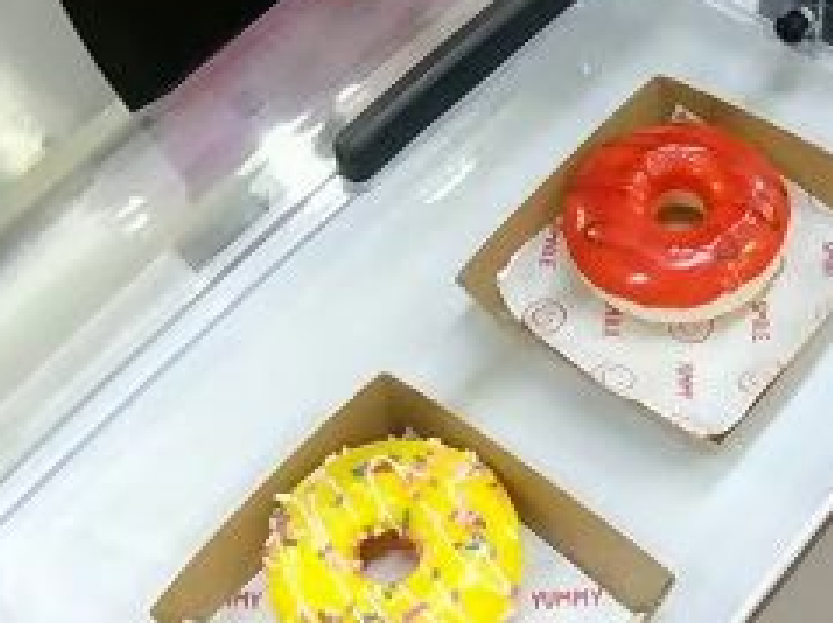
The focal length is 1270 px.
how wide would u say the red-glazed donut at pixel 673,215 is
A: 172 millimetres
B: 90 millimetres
B: 90 millimetres
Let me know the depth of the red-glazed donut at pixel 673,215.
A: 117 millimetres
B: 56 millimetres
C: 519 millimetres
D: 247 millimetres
C: 519 millimetres
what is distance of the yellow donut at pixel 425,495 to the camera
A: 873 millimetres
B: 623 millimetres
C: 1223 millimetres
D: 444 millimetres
D: 444 millimetres
